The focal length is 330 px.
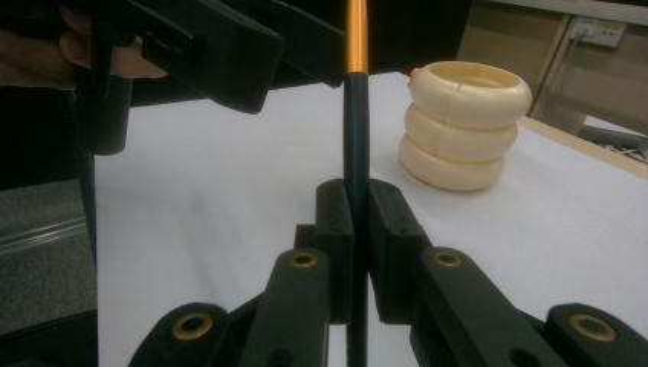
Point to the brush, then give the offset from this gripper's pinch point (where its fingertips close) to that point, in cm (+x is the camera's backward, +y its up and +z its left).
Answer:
[356, 115], offset (2.3, 2.5, 0.0)

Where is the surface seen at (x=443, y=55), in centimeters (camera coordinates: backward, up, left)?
(-111.2, 42.9, -40.4)

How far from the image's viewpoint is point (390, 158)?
1.171 ft

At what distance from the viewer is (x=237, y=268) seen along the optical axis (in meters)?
0.227

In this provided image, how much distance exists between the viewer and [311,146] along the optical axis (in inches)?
14.55

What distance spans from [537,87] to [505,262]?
1.310 m

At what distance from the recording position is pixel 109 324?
18.9cm

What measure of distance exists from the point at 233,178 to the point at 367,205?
244 mm

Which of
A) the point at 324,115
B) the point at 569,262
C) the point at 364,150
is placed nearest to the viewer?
the point at 364,150

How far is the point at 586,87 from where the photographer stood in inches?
45.98

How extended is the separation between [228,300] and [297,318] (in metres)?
0.175

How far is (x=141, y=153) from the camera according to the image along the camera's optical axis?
0.335 meters

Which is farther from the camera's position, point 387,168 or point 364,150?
point 387,168

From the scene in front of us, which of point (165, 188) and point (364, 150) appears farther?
point (165, 188)

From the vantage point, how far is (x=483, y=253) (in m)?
0.251

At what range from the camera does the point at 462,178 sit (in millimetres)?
299

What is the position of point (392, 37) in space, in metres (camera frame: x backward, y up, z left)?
(-0.941, 0.415, -0.194)
